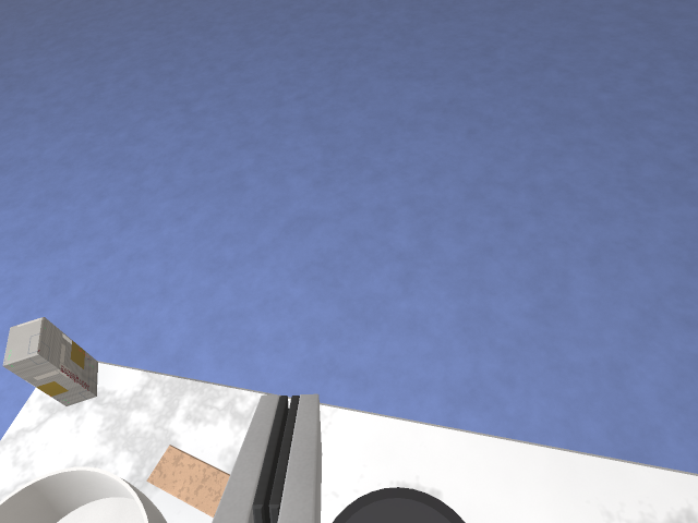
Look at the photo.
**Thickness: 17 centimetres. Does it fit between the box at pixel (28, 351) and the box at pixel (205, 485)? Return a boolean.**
False

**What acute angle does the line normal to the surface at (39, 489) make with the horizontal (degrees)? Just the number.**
2

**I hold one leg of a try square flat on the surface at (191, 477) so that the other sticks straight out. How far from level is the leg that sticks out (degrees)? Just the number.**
90

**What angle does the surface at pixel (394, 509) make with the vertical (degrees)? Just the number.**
90

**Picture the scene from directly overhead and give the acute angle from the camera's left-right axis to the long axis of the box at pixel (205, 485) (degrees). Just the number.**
24

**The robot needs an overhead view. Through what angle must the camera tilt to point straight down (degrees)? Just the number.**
39

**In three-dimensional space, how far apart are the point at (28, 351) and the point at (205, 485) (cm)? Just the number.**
14

